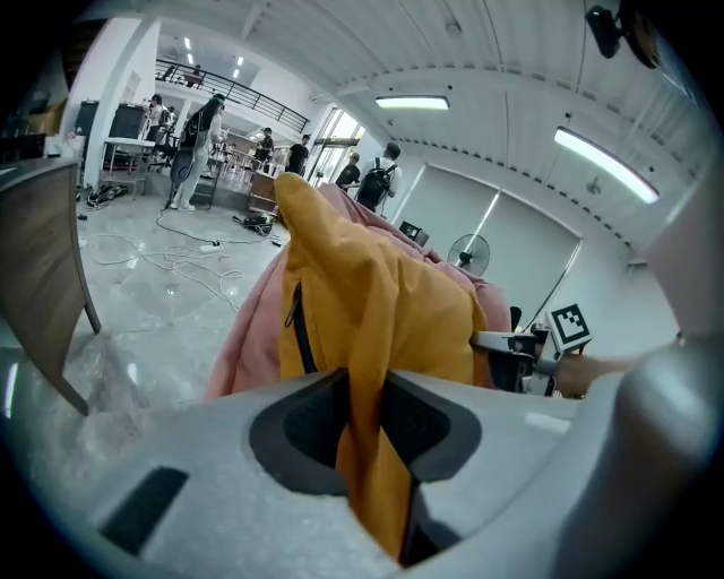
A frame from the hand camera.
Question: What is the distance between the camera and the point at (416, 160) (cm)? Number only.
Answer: 328.9

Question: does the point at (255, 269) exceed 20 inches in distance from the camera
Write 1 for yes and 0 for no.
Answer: 1

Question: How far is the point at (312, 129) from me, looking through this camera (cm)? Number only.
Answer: 534.1

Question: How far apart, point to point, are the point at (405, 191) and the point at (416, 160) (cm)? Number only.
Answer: 81.1

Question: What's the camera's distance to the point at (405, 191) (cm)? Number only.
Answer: 356.1

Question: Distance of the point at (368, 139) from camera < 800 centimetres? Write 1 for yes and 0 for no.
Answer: 1

